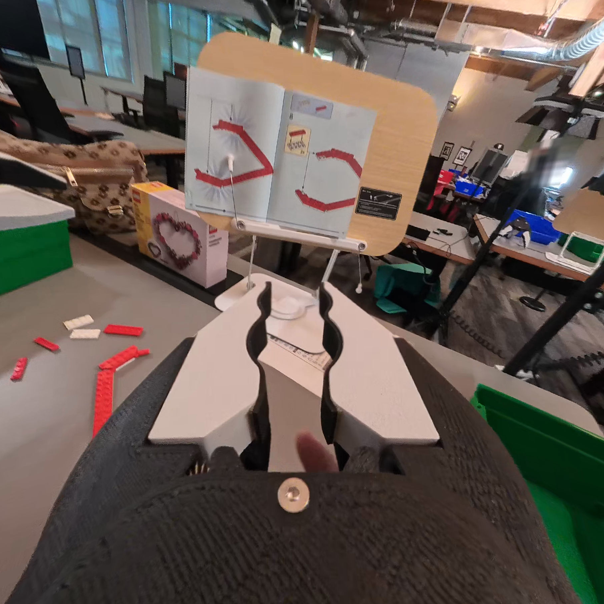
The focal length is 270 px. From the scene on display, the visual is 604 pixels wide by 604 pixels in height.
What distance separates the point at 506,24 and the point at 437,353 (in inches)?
281.92

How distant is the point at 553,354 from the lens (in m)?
2.17

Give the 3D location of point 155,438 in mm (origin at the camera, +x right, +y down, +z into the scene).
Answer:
(-35, 33, 62)

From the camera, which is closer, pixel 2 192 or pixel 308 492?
pixel 308 492

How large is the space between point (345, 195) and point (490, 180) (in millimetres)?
3284

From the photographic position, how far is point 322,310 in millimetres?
128

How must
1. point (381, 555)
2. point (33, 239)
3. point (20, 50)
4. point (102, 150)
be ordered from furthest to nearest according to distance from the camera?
point (20, 50) → point (102, 150) → point (33, 239) → point (381, 555)

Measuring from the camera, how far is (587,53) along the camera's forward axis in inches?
177.05

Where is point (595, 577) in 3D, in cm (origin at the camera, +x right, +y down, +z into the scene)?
(29.7, 28.0, 27.2)

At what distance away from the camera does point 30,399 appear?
0.29 m

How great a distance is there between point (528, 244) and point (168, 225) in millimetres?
1685

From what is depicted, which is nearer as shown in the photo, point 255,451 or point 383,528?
point 383,528

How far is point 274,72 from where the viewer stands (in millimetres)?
356

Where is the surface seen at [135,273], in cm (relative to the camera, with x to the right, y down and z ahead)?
(-32.3, -5.4, 51.7)

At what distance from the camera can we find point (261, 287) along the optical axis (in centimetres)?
12.5

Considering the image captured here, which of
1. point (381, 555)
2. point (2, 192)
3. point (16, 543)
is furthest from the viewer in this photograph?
point (16, 543)

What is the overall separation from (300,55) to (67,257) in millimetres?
496

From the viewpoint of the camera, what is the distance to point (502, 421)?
328 millimetres

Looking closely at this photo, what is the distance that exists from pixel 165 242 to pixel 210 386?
0.53 meters

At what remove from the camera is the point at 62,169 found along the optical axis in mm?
518

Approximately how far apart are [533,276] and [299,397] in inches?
61.84

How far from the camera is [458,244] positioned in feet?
5.30

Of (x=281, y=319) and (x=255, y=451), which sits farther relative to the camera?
(x=281, y=319)
